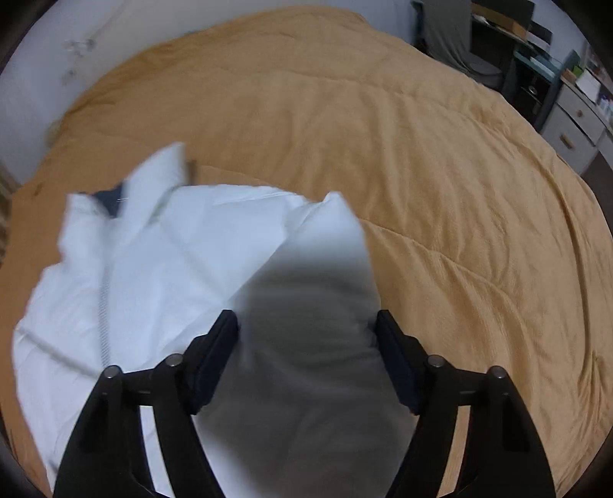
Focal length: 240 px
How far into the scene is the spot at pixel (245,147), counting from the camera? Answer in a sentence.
From where the picture was taken, the spot at pixel (245,147) is about 281 mm away.

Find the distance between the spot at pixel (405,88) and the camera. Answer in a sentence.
The camera depth at the spot at pixel (405,88) is 338 mm.

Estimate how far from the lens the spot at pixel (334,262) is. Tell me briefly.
The depth of the spot at pixel (334,262) is 138 mm.

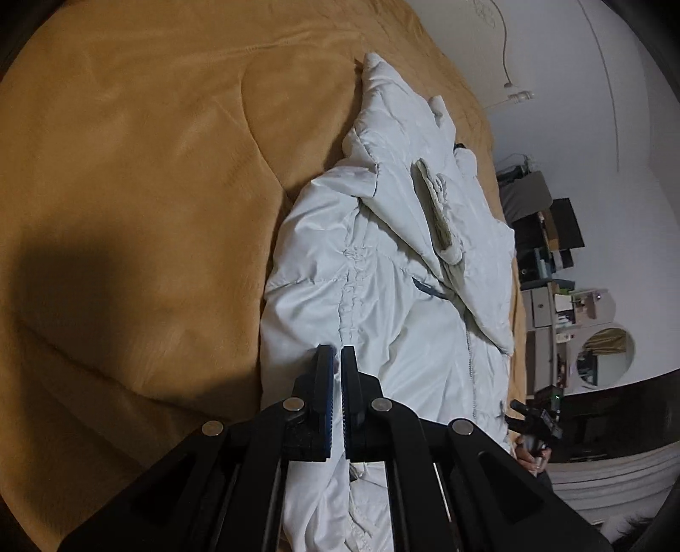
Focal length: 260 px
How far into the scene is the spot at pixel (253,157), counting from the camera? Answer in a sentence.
From where the picture was taken, the spot at pixel (253,157) is about 127 mm away.

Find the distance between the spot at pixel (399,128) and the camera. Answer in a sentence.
The camera depth at the spot at pixel (399,128) is 241 mm.

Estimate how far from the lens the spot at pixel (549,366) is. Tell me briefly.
The depth of the spot at pixel (549,366) is 1303 mm.

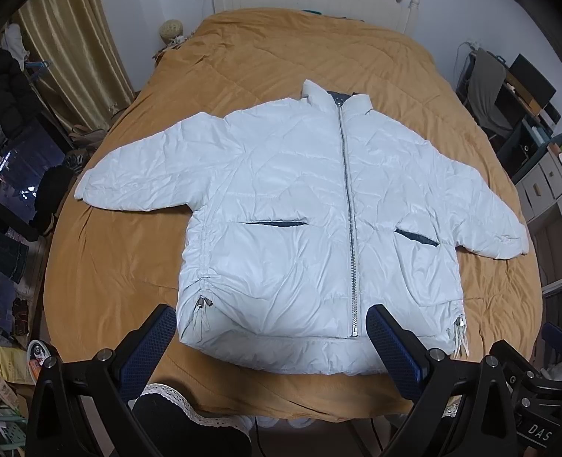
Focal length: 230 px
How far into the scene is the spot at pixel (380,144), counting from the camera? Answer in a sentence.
From where the picture was taken, the spot at pixel (380,144) is about 537 mm away.

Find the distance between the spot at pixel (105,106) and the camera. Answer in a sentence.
The camera depth at the spot at pixel (105,106) is 1353 mm.

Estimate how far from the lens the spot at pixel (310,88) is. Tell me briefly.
The depth of the spot at pixel (310,88) is 611 mm.

